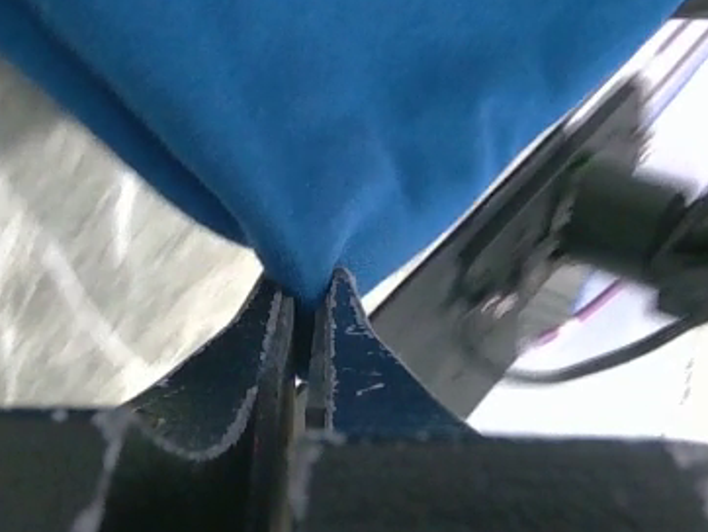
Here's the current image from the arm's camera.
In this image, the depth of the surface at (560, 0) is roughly 0.21 meters.
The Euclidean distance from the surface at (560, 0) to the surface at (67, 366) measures 0.18 meters.
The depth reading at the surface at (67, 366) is 0.22 meters.
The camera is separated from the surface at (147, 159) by 0.17 meters.
